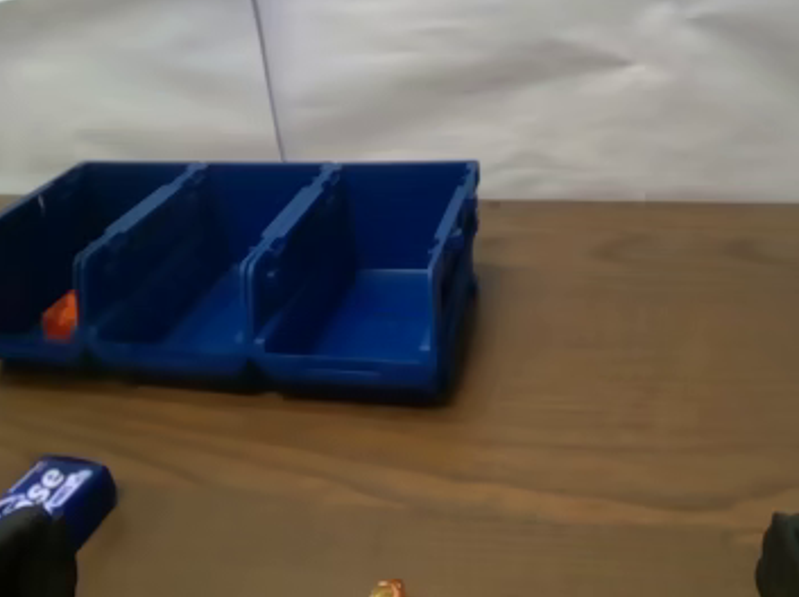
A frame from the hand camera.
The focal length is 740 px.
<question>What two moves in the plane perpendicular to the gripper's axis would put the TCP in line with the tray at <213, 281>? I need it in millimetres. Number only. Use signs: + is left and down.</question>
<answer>152, 164</answer>
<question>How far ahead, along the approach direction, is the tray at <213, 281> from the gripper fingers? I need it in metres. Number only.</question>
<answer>0.375</answer>
